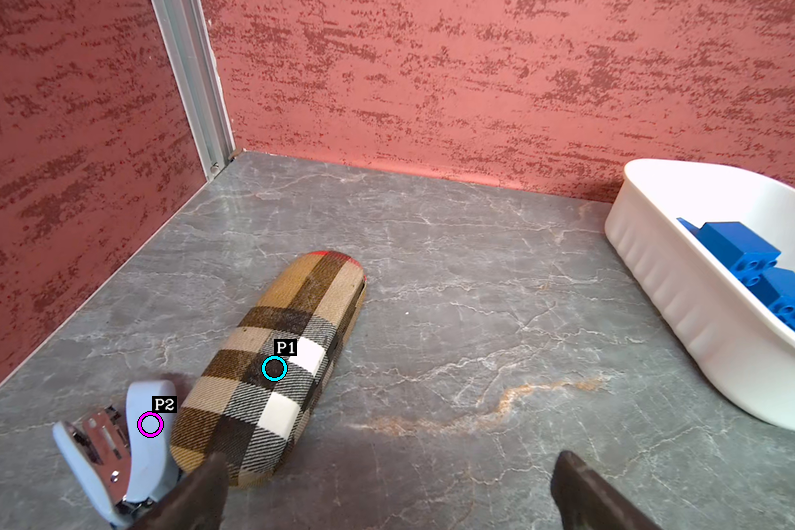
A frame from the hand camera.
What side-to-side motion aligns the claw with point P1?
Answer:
Roughly 59 millimetres to the left for point P1.
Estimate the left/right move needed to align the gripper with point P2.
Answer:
Something like 115 millimetres to the left.
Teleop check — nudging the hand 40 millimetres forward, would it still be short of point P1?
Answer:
Yep.
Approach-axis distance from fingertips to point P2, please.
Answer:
Estimated 55 millimetres.
